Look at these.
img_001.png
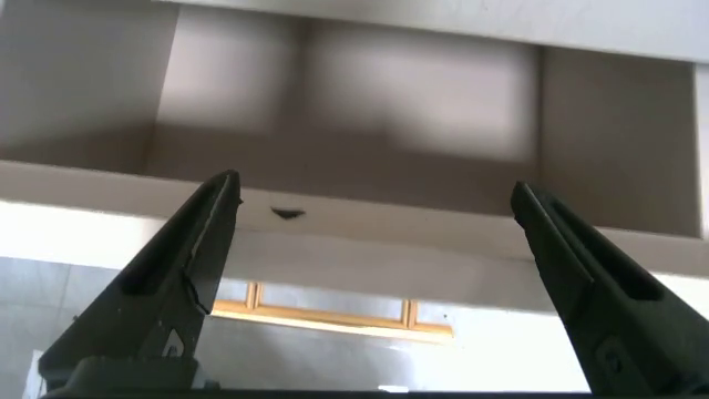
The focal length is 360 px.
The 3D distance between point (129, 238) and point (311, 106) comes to 19.9 cm.
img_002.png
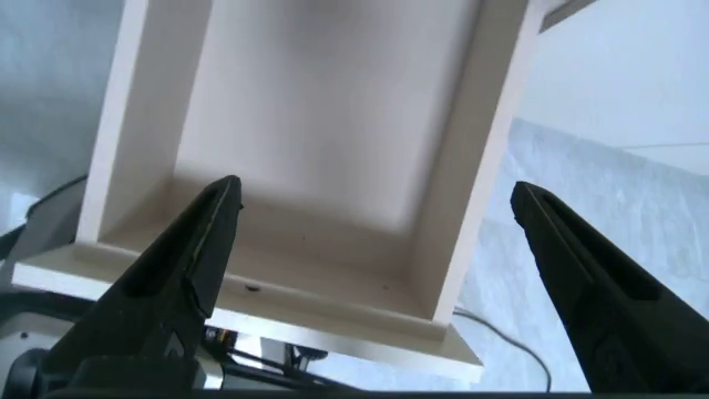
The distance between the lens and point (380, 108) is 44.3 cm.
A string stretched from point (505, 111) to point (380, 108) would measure 15.8 cm.
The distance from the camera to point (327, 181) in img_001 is 29.7 cm.
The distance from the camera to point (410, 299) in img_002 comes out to 39.1 cm.
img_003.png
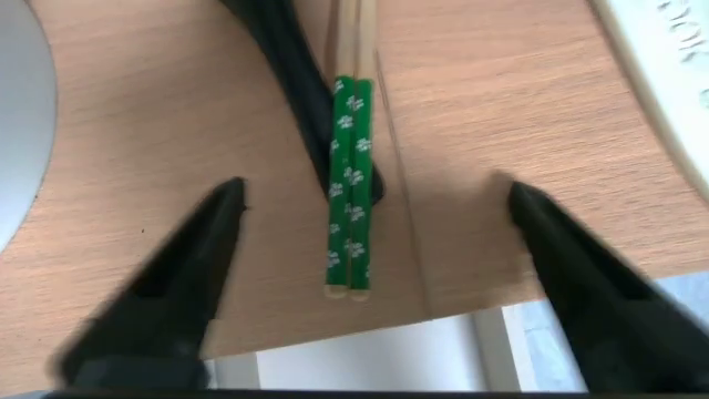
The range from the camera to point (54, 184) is 14.9 cm.
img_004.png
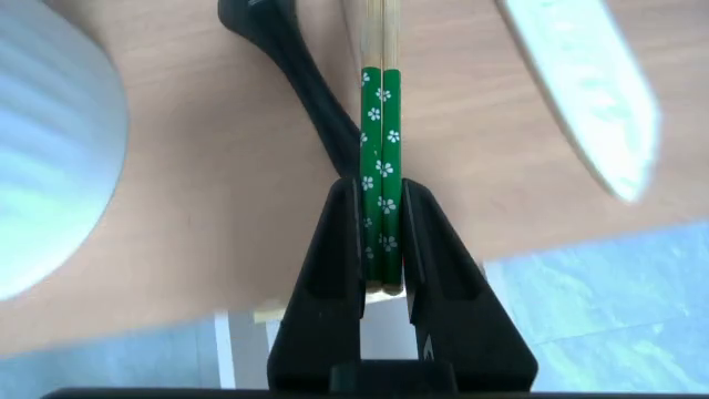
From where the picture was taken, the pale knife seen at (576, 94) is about 19.0 cm away.
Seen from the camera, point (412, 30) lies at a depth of 22.8 cm.
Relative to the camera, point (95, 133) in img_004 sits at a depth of 18.5 cm.
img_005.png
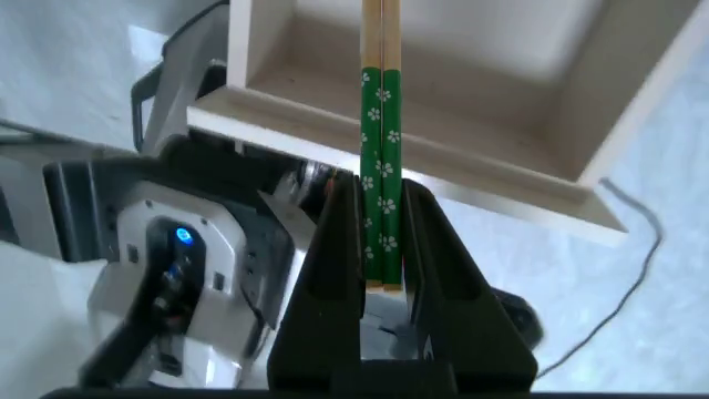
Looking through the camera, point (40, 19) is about 84.7 cm away.
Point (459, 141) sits 35.5 cm from the camera.
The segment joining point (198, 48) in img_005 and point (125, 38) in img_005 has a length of 41.3 cm.
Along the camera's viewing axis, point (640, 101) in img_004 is 19.0 cm out.
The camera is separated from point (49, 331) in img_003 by 14.5 cm.
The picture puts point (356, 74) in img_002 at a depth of 43.3 cm.
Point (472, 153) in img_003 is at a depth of 14.1 cm.
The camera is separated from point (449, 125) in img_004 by 20.4 cm.
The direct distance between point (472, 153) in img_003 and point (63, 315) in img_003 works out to 17.6 cm.
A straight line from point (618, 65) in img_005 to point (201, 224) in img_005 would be 41.6 cm long.
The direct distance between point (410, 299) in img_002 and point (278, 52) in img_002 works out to 31.8 cm.
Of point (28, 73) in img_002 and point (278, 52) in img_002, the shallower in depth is point (278, 52) in img_002.
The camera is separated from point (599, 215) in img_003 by 13.8 cm.
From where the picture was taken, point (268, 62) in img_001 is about 30.7 cm away.
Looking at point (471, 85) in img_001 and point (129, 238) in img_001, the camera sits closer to point (129, 238) in img_001.
